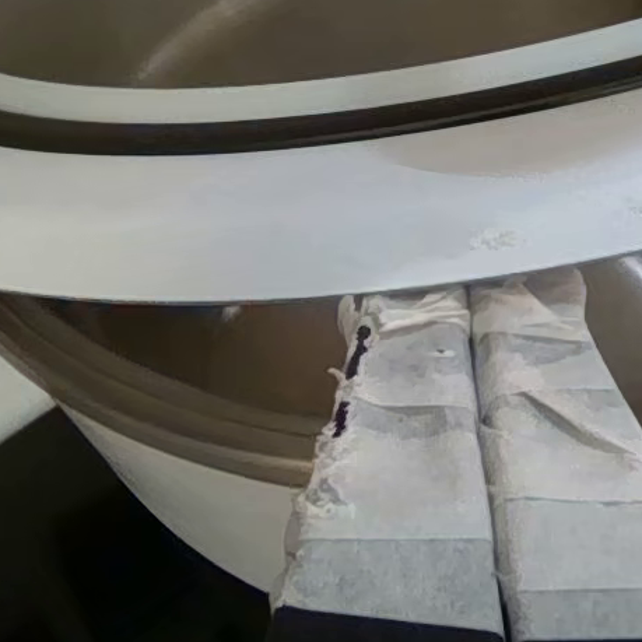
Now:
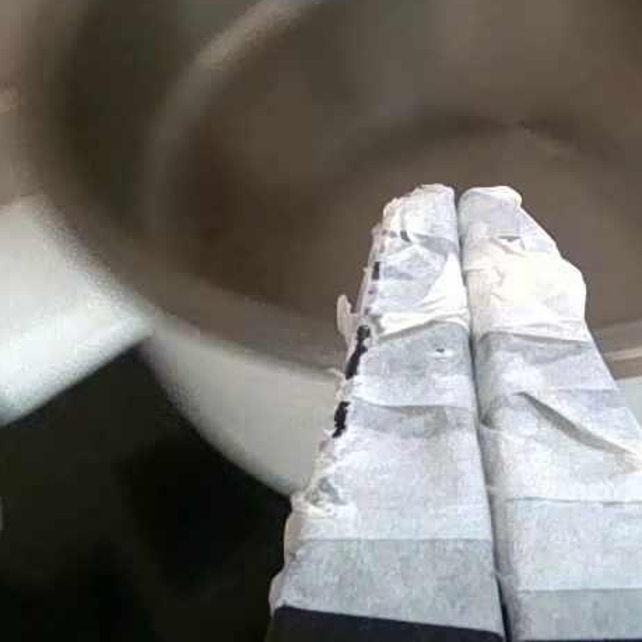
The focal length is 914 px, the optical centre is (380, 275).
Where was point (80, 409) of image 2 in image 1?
[3, 467]
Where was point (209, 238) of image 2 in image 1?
hidden
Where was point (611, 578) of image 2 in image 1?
on the gripper
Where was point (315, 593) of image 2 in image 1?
on the gripper
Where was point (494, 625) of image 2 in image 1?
on the gripper
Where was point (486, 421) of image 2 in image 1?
on the gripper
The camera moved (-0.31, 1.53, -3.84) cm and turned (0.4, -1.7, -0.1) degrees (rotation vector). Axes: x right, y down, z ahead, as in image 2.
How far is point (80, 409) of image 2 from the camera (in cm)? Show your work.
Same point in image 1: (3, 467)
Lens distortion: small
Corrected for the turn = (3, 467) rotated by (-0.4, 1.7, 0.1) degrees = (33, 471)
Shift in y = 471 - 409 = 62 px
Pixels from centre = 471 - 275 = 196 px
Depth = (focal length × move down - pixels from centre × move ahead) / shift = (914 × 1.53 - 196 × (-3.84)) / 62 = (1398.42 - (-752.64)) / 62 = 2151.06 / 62 = 34.7 cm
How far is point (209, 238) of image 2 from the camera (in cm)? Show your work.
Same point in image 1: hidden, so can't triangulate
Depth by eye ≈ 35.6 cm
